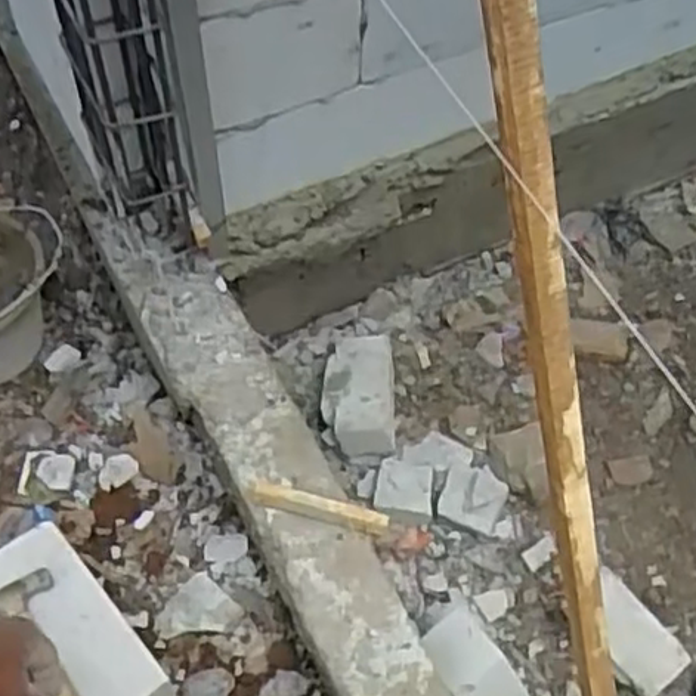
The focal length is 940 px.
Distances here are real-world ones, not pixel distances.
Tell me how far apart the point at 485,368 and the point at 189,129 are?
2.504ft

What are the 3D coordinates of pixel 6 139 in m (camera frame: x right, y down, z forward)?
(-0.760, -0.462, 2.128)

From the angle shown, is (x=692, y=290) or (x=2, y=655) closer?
(x=2, y=655)

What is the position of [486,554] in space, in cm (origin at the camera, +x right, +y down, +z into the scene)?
(24.9, 37.2, 166.4)

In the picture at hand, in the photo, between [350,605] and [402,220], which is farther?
[402,220]

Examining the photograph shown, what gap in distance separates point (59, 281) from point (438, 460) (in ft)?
2.67

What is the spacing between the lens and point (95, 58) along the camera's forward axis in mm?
1278

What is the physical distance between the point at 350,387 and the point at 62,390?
1.714 feet

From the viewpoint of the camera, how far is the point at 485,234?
1794 millimetres

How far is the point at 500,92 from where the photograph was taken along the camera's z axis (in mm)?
514

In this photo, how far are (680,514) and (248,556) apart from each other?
2.565 ft

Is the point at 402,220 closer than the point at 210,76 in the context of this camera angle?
No

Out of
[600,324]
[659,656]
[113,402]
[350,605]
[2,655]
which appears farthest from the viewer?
[600,324]

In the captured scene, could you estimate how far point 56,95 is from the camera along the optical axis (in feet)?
5.46

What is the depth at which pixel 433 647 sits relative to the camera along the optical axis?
1408 mm

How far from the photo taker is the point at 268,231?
163.8 centimetres

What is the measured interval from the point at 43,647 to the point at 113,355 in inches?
42.20

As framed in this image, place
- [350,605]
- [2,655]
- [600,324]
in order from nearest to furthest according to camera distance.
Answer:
[2,655]
[350,605]
[600,324]

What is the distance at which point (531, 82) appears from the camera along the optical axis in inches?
19.52

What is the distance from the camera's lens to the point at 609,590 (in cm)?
152.6

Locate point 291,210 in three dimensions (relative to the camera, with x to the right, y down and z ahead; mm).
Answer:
(-96, -235, 1632)

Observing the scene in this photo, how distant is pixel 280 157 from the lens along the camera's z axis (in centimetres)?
155.1

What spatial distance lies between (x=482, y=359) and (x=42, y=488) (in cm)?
86.7
